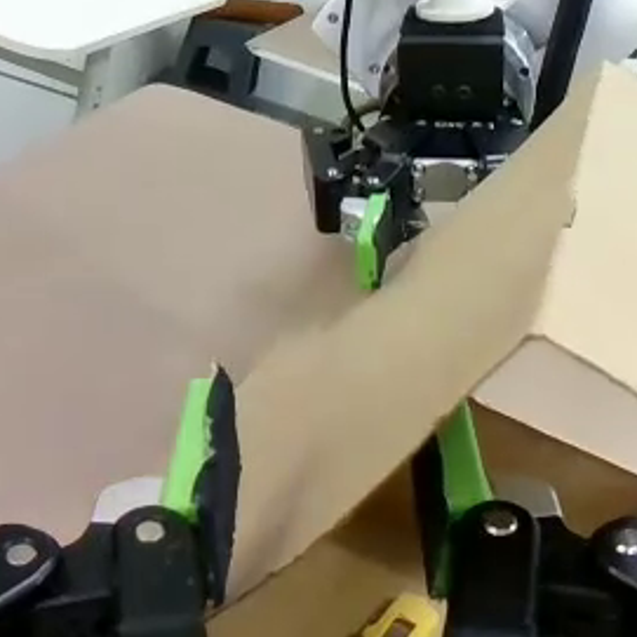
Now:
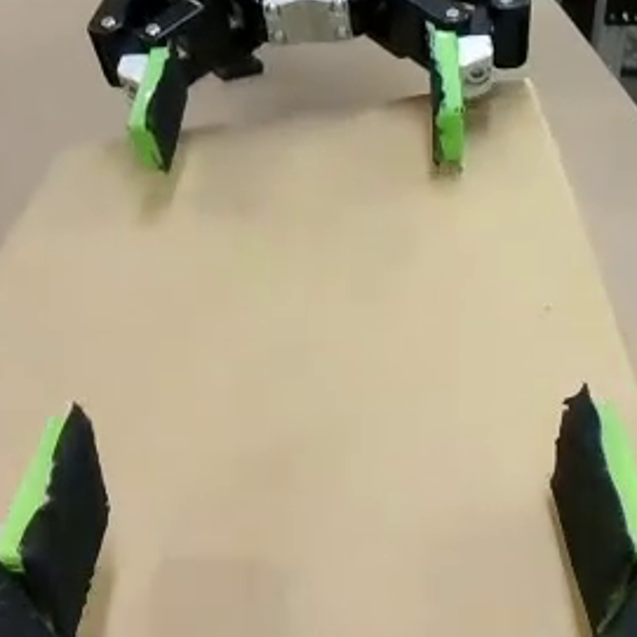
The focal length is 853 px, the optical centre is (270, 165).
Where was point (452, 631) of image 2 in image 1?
out of view
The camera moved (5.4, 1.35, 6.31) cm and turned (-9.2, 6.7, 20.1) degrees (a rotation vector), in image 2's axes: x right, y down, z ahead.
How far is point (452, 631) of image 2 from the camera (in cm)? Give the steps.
Match in image 1: out of view, so can't triangulate
Depth by eye ≈ 12.6 cm
